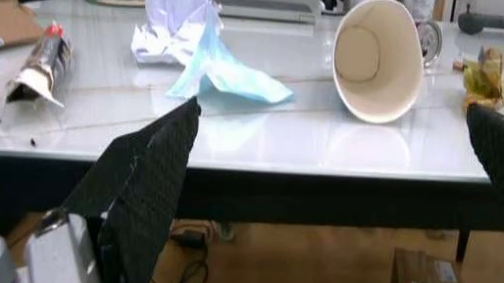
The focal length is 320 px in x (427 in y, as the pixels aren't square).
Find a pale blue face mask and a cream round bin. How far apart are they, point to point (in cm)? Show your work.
Pale blue face mask: pixel (211, 67), depth ≈ 29.7 cm
Cream round bin: pixel (377, 52), depth ≈ 32.0 cm
Difference in the image plane ≈ 16.1 cm
Depth difference = 32.0 - 29.7 = 2.3 cm
Total distance = sqrt(difference in the image plane^2 + depth difference^2) = sqrt(16.1^2 + 2.3^2) = 16.3 cm
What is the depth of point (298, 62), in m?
0.455
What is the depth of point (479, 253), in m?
1.417
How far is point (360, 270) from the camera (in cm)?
127.2
